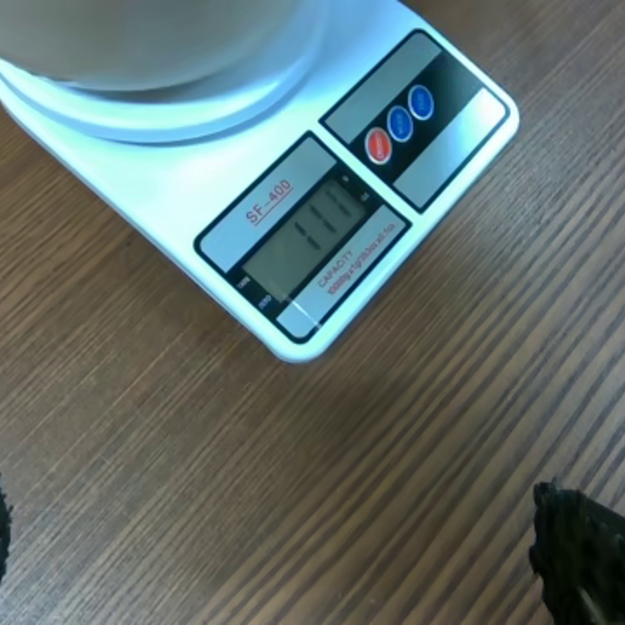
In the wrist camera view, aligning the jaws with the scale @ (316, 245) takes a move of 1.3cm right and 0.2cm up.
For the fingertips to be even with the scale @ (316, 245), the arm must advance 13.2cm.
